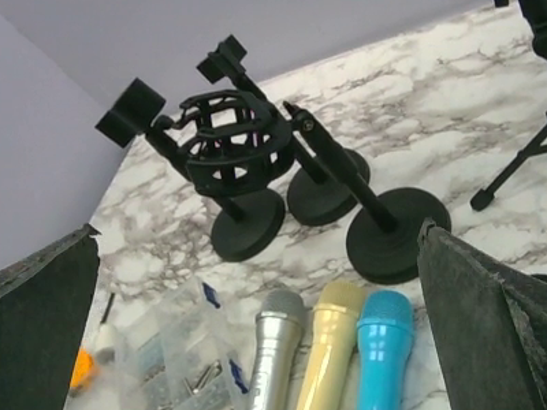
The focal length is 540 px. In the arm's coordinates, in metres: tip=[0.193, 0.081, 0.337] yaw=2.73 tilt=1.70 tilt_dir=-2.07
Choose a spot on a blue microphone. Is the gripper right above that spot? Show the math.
Blue microphone: at (386, 325)
Spot straight below the gripper: below the image
Error right in the image ≈ -0.071 m
Error up in the image ≈ 0.149 m
Image right, in the arm's axes = (cos(yaw), sin(yaw)) = (cos(2.73), sin(2.73)) = (-0.916, 0.400)
Image up, in the arm's axes = (-sin(yaw), cos(yaw)) = (-0.400, -0.916)
Move = error right × image right + error up × image up = -0.071 × (-0.916, 0.400) + 0.149 × (-0.400, -0.916) = (0.005, -0.165) m
Target = tip + move = (0.193, 0.081) + (0.005, -0.165) = (0.198, -0.084) m
Length of the move = √(0.005² + (-0.165)²) = 0.165 m
Lined up (within 0.02 m)? 0.165 ≥ 0.02, so no
